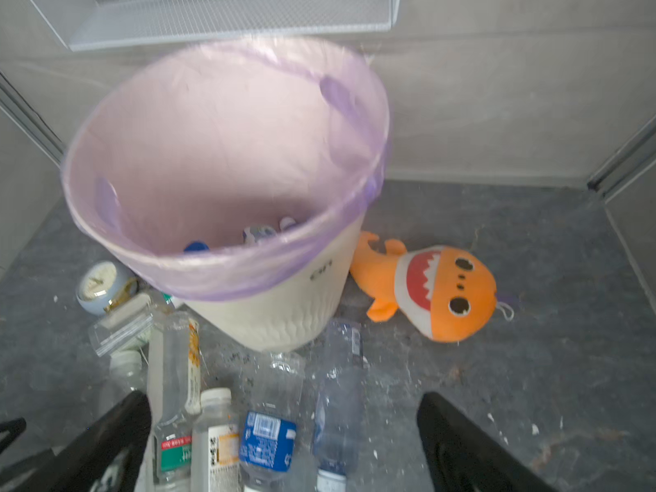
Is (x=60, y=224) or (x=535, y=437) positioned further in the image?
(x=60, y=224)

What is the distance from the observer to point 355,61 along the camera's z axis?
25.4cm

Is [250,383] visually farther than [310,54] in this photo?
Yes

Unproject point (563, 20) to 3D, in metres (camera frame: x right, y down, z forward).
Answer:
(0.294, -0.269, 0.405)

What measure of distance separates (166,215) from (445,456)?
0.334 meters

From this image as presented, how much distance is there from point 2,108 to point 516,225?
1.058 metres

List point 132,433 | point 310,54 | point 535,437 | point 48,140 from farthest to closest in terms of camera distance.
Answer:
point 48,140 → point 535,437 → point 310,54 → point 132,433

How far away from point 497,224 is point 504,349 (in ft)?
0.687

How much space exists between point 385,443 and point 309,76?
42.2 cm

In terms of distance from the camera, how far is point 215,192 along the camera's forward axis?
0.380 metres

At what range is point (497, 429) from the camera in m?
0.378

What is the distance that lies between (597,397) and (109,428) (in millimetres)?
531

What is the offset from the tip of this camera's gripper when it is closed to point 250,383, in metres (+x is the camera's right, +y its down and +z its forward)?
(-0.099, 0.136, 0.293)

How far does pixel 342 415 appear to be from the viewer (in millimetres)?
370

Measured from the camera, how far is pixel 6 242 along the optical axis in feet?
1.715

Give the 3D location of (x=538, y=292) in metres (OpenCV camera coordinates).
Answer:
(0.311, 0.065, 0.473)

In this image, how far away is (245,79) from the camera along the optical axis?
12.26 inches

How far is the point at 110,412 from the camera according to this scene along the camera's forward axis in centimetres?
7.1

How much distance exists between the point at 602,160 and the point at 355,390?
58.1 cm

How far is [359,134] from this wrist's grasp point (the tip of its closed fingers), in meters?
0.241

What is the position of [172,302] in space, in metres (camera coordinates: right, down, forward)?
(-0.248, 0.084, 0.404)

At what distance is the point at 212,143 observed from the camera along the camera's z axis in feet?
1.132

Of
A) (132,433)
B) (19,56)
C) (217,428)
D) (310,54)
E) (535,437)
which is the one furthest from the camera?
(19,56)

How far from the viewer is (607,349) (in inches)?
17.06

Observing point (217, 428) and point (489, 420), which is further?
point (489, 420)

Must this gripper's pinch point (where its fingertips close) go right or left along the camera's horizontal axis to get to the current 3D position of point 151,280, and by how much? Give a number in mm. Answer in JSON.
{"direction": "left", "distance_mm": 112}

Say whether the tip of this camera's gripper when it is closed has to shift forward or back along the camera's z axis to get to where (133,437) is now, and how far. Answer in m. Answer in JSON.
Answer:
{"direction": "back", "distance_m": 0.019}
